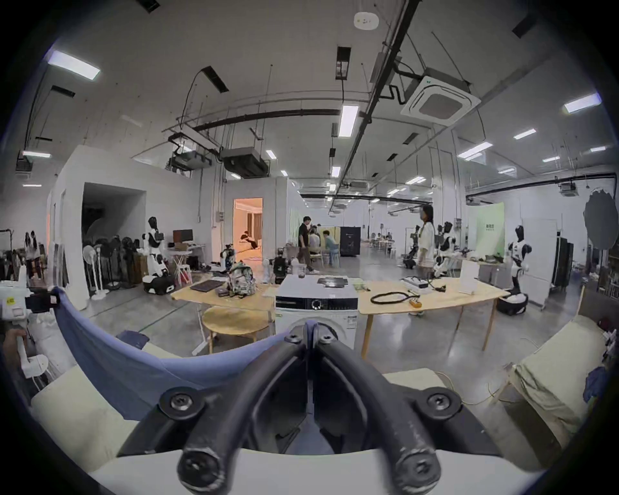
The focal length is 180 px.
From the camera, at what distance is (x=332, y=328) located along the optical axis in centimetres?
121.2

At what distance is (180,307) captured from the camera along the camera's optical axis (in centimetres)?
246.9

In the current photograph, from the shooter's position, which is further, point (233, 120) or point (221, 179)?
point (221, 179)

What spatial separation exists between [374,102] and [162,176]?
5515 mm

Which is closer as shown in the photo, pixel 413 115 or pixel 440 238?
pixel 413 115

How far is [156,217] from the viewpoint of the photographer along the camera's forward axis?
377.9 cm

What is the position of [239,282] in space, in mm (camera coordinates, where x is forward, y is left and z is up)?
(1439, 584, -292)

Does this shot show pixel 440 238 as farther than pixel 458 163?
No

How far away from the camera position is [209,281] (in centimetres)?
173.9

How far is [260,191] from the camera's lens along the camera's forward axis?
597.3 cm

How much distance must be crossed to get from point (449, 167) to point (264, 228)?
22.227ft

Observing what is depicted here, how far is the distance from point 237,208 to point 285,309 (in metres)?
6.042

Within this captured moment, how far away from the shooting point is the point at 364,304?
4.268 ft

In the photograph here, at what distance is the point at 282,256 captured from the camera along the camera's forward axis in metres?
2.693

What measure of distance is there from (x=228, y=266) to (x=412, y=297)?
3236 mm

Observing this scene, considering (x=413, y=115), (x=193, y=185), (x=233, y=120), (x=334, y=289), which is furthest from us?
(x=193, y=185)

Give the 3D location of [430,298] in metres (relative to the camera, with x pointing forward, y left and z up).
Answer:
(1.313, -1.041, -0.434)

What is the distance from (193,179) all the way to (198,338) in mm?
5516

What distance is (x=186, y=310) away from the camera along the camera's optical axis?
240.0 centimetres

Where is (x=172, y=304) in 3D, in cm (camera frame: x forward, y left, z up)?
(252.4, 238.0, -98.3)

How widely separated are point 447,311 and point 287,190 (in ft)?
18.403

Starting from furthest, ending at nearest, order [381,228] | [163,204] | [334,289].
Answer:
[381,228] > [163,204] > [334,289]

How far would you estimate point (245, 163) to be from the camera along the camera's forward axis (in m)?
4.720
